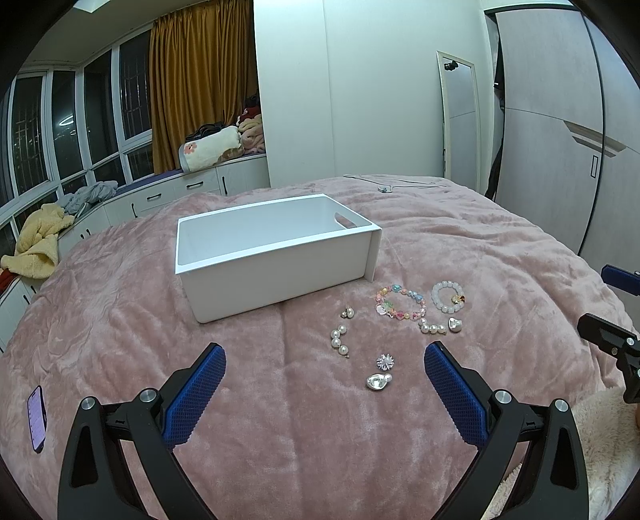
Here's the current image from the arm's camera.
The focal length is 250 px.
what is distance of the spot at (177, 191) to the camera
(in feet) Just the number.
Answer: 4.8
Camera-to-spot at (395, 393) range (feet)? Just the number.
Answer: 0.8
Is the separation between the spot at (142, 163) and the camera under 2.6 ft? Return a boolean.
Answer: false
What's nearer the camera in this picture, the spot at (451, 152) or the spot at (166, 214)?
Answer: spot at (166, 214)
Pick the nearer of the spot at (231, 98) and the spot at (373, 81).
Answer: spot at (373, 81)
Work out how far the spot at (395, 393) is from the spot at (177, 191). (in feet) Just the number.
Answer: 6.0
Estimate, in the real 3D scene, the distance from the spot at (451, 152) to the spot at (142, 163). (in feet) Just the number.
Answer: 8.9
